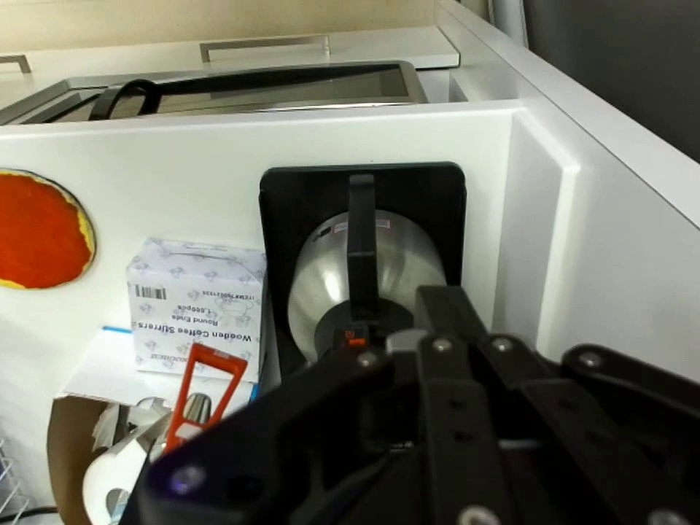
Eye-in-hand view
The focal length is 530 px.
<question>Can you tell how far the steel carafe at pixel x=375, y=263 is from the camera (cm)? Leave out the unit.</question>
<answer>43.2</answer>
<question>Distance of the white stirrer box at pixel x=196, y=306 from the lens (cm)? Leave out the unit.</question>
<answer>58.3</answer>
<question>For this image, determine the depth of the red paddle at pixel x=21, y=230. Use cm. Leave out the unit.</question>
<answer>60.6</answer>
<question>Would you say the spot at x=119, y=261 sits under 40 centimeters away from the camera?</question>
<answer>nope</answer>
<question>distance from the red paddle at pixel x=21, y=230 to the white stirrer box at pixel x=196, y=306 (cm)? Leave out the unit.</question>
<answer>22.5</answer>
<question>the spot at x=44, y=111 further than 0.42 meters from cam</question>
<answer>yep</answer>
